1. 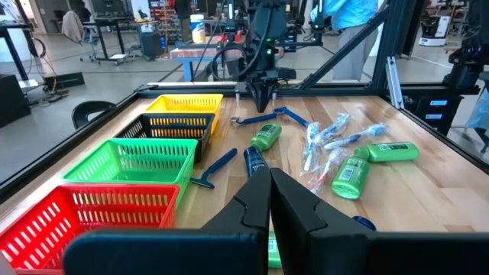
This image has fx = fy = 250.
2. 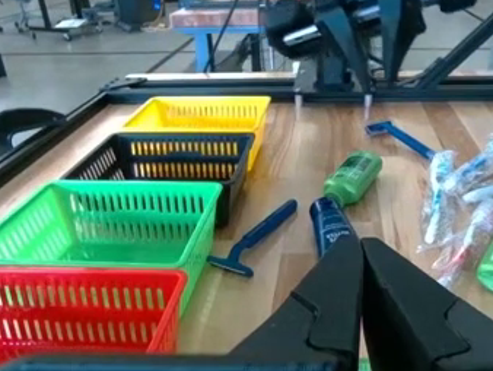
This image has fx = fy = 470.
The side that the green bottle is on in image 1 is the right.
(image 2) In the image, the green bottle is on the right.
